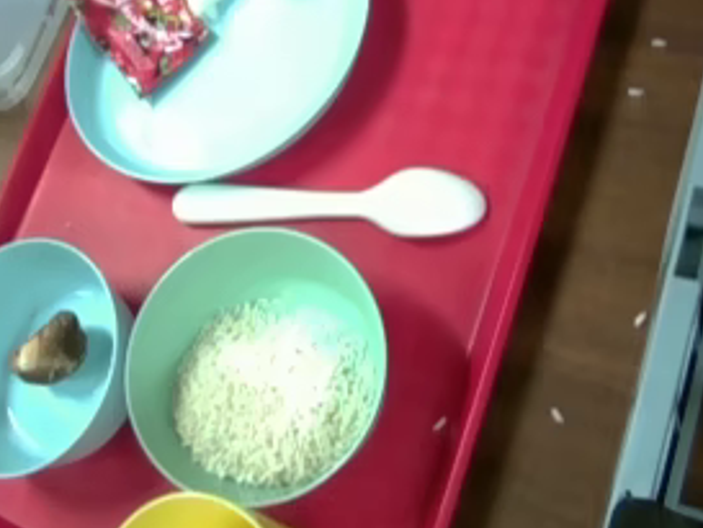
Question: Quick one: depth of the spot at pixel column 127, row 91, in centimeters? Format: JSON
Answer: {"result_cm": 47.2}

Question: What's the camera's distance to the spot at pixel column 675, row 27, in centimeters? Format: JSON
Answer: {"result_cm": 39.5}

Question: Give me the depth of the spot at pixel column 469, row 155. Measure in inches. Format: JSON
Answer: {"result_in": 15.8}

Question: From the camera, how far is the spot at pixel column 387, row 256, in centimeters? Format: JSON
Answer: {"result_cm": 39.9}

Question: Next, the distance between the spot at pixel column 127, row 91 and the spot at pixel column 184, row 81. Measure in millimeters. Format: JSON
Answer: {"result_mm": 37}

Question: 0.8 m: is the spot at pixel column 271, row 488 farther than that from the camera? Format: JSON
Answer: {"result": false}

